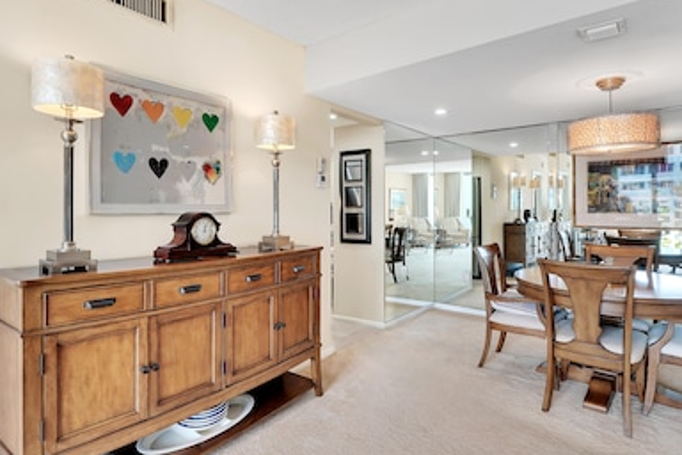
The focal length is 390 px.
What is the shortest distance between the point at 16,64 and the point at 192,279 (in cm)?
131

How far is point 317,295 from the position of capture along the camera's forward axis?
2.84m

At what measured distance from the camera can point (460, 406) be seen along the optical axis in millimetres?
2707

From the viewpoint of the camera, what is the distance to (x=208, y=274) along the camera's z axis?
2.08 m

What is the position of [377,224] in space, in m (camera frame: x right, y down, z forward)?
(0.44, -0.06, 4.54)

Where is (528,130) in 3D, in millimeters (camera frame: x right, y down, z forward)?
(2318, -1213, 4656)

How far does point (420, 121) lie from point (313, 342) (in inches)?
113

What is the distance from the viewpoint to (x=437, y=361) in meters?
3.47

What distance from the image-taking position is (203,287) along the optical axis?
205 cm

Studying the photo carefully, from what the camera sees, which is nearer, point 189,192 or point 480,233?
point 189,192

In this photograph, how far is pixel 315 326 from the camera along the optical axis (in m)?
2.84

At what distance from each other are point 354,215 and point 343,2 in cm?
256

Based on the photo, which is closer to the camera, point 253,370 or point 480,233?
point 253,370

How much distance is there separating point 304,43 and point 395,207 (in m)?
2.82

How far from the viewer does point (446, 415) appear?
2.59 m

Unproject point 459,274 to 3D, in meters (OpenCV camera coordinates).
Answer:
(1.79, 0.68, 5.86)

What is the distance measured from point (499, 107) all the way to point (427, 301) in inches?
110

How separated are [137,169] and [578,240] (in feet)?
14.7

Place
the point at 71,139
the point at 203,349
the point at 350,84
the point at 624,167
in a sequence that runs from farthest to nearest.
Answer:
the point at 624,167 > the point at 350,84 > the point at 203,349 > the point at 71,139

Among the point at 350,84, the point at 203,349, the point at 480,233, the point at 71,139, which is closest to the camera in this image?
the point at 71,139

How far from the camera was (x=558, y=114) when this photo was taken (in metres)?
4.11

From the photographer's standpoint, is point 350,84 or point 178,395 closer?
point 178,395

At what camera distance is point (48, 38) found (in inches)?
74.3
